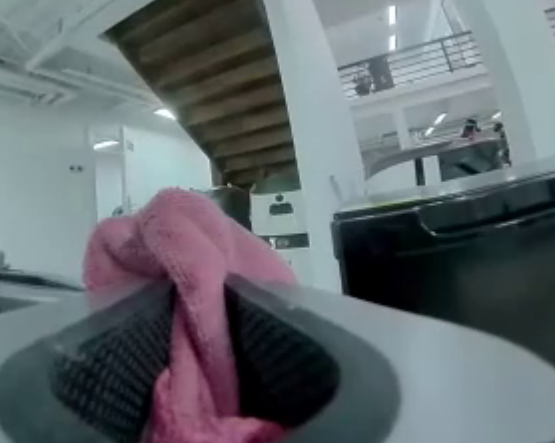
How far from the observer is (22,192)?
7.716ft

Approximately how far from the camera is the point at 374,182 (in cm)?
163.0

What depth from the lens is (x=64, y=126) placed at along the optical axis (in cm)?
280.0

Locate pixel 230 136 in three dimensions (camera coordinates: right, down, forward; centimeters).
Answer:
(-46.9, -86.8, 302.3)

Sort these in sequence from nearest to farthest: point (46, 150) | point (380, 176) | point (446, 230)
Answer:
1. point (446, 230)
2. point (380, 176)
3. point (46, 150)

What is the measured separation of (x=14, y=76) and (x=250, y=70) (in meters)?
2.217

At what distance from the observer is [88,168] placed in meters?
3.192

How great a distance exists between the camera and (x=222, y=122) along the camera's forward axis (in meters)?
2.927

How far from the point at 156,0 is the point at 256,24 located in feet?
2.663

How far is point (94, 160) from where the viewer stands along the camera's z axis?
327.3 cm

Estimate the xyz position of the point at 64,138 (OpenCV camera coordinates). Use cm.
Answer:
(-243.4, -85.1, 281.5)

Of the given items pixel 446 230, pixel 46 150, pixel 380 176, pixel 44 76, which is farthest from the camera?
pixel 46 150

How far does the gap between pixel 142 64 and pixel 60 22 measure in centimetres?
82.4

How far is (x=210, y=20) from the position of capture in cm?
193.5

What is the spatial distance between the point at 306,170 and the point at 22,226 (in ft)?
9.187

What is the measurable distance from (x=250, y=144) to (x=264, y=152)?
18.9 cm

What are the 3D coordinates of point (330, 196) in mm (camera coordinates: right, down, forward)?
(260, -117, 1529)

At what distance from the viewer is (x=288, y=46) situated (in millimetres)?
1340

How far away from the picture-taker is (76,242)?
9.983 ft

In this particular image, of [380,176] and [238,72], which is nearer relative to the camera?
[380,176]

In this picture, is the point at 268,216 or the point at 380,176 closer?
the point at 380,176

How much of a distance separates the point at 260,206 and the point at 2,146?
255.7 cm

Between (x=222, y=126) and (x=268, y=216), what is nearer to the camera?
(x=268, y=216)
